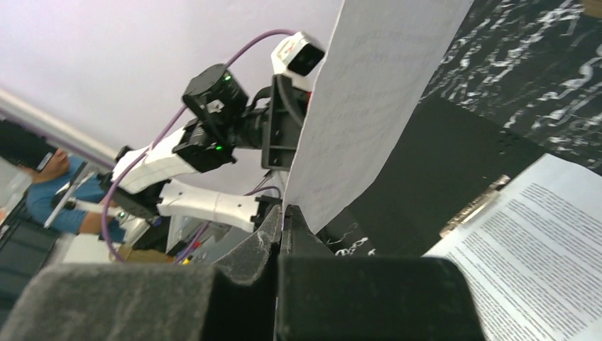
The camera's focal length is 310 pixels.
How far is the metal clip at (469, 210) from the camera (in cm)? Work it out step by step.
Physical size ≈ 13.6 cm
Edges: (441, 236), (509, 177)
Size in the image = √((509 − 441)² + (236 − 177)²) = 90 px
Depth = focal length × physical size / size in the image = 310 × 13.6 / 90 = 46.8 cm
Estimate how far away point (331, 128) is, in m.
0.14
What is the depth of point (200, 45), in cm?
72.9
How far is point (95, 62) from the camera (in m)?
0.69
